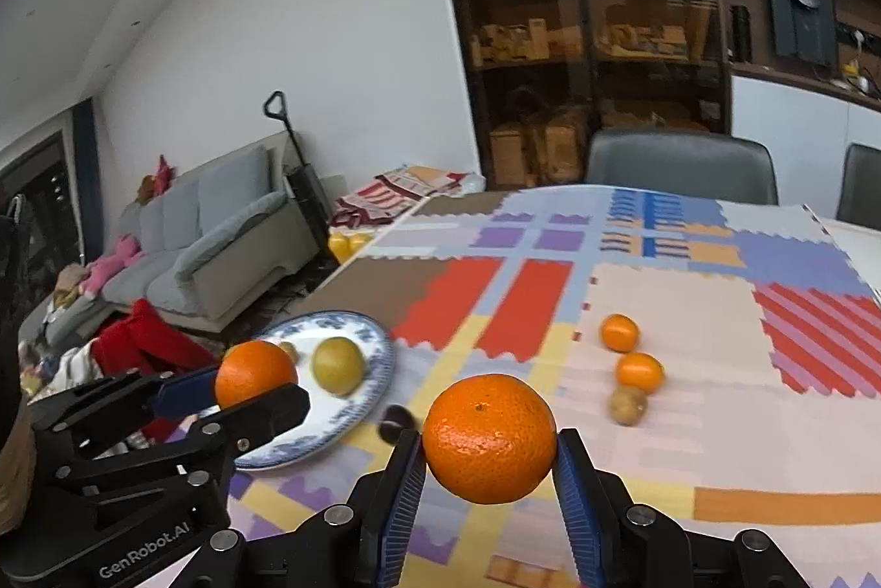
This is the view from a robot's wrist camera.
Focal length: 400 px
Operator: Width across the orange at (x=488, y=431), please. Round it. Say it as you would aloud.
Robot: Four centimetres
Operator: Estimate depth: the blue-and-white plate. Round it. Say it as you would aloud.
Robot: Thirty-one centimetres
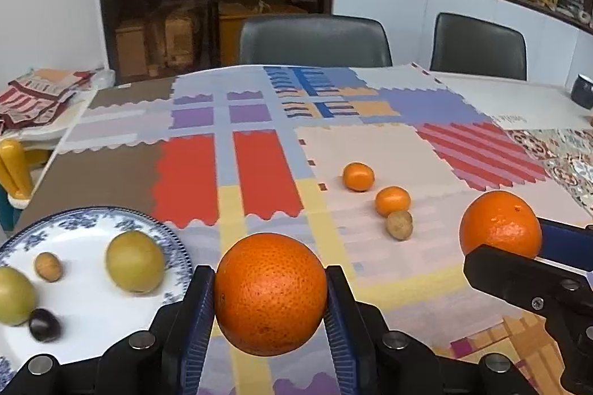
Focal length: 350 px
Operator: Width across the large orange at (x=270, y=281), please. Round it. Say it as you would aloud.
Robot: Three centimetres
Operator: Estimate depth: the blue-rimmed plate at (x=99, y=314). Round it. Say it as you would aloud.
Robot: Twenty-four centimetres
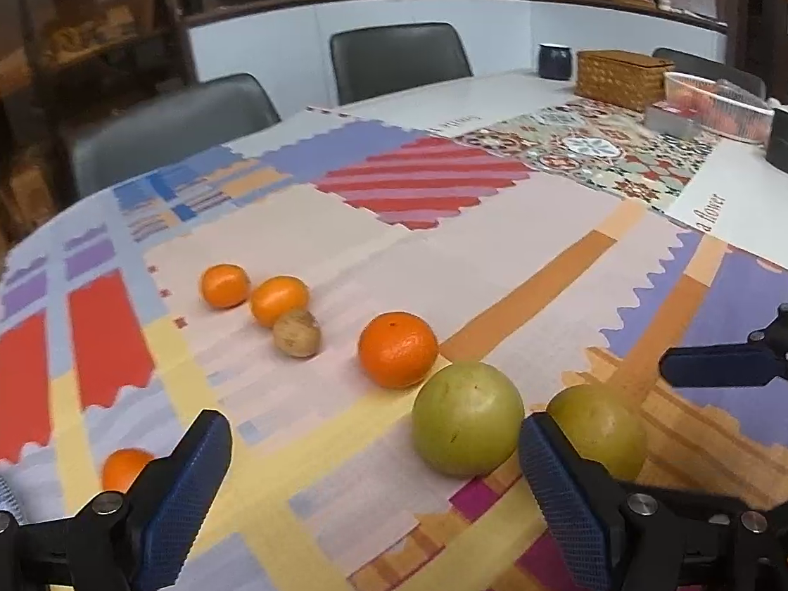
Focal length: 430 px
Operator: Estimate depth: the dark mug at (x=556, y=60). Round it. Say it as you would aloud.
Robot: Eighty-four centimetres
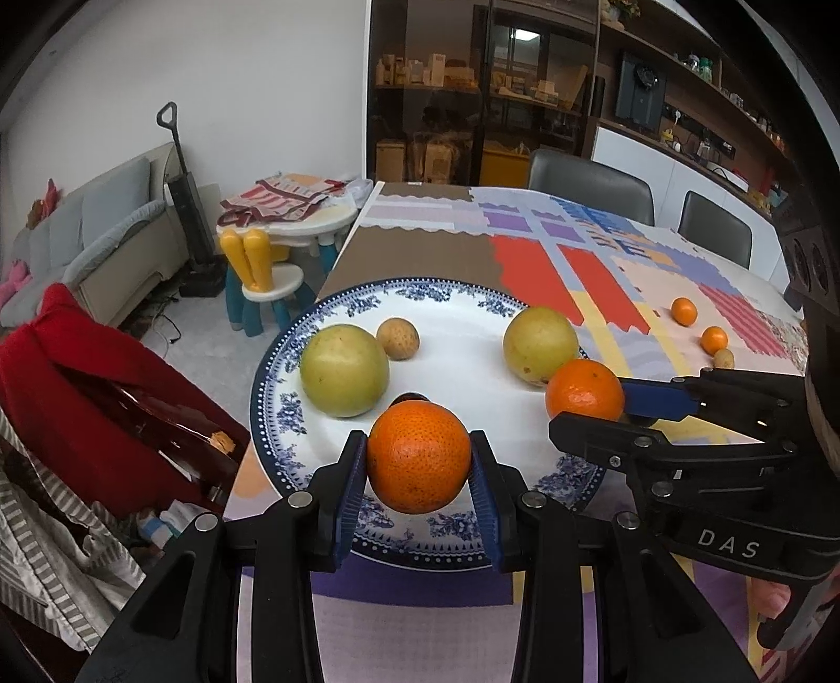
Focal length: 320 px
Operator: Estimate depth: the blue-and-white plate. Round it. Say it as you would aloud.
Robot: Twenty-one centimetres
